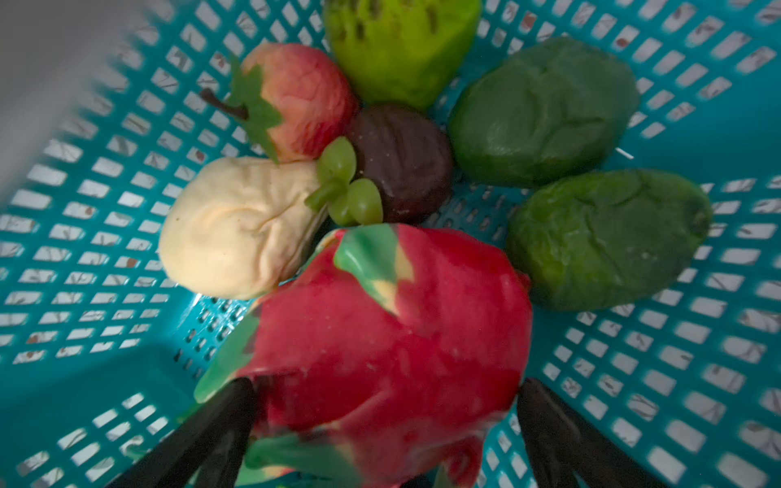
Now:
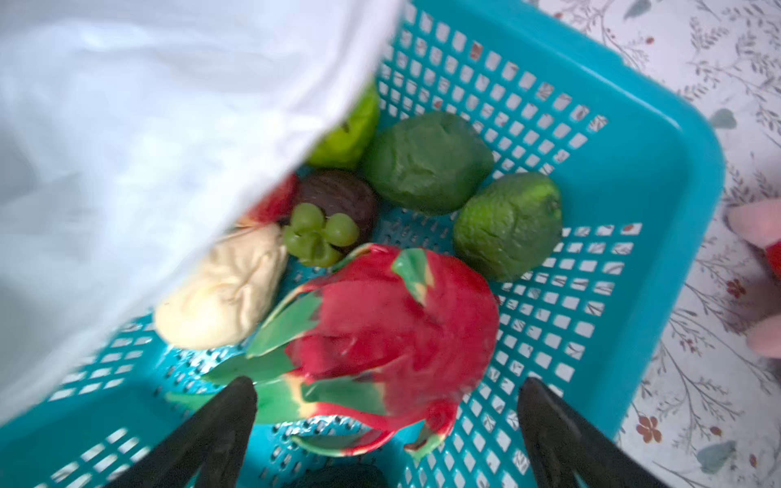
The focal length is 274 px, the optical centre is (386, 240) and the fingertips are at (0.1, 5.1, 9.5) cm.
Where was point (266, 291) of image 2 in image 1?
[299, 236]
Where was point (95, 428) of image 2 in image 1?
[108, 392]
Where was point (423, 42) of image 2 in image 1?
out of view
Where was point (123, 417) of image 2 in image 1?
[140, 382]
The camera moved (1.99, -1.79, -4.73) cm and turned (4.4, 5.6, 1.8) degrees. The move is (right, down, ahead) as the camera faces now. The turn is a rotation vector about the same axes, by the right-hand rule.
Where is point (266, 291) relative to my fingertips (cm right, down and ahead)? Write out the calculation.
Match in image 1: (299, 236)
Lens distortion: small, but non-square pixels can throw off triangulation
Estimated depth: about 20.9 cm
Right of the camera: about -9.2 cm
Down from the camera: about 3.6 cm
Offset = (right, down, depth) - fingertips = (-9.2, 3.6, 20.9) - (0.1, 5.1, 9.5) = (-9.3, -1.5, 11.4) cm
Between the fingers? no
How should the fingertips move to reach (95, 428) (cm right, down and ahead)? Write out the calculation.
Match in image 1: (108, 392)
Lens distortion: small
Without the rotation = (108, 392) rotated by (-4.4, -5.6, -1.8) degrees = (36, 452)
Parallax in x = 36 - 95 = -59 px
Pixels from centre = 36 - 386 = -350 px
Depth = (focal length * move right - pixels from centre * move ahead) / parallax = (274 * 1.99 - (-350) * (-4.73)) / (-59) = (545.26 - 1655.5) / (-59) = -1110.24 / (-59) = 18.8 cm
Right of the camera: about -20.1 cm
Down from the camera: about 12.1 cm
Offset = (right, down, depth) - fingertips = (-20.1, 12.1, 18.8) - (0.1, 5.1, 9.5) = (-20.2, 7.0, 9.3) cm
Between the fingers? no
